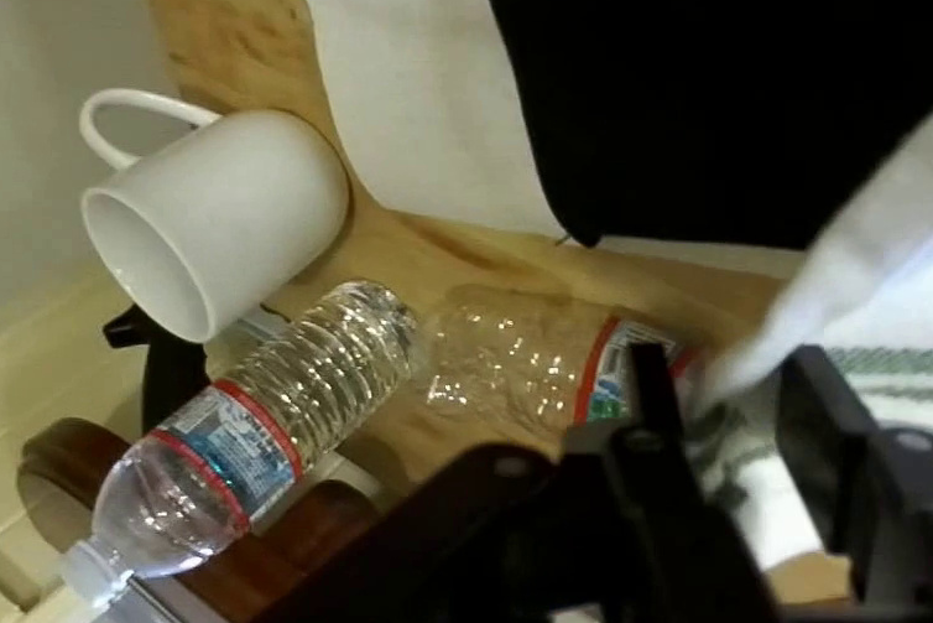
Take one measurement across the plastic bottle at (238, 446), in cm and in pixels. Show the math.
True span: about 5.9 cm
Edge pixels: (197, 395), (278, 497)
Span in the image = sqrt((278 - 197)^2 + (497 - 395)^2) = 130 px
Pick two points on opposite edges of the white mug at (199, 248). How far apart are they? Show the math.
True span: about 10.8 cm
Edge pixels: (185, 338), (220, 116)
Span in the image = sqrt((220 - 185)^2 + (338 - 116)^2) = 225 px
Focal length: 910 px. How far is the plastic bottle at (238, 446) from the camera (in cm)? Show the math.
Depth = focal length * true span / span in the image = 910 * 5.9 / 130 = 41.3 cm
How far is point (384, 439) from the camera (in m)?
0.598
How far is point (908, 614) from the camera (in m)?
0.096
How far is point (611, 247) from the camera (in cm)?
36.1
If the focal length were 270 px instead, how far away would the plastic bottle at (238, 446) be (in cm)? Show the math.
Depth = focal length * true span / span in the image = 270 * 5.9 / 130 = 12.3 cm
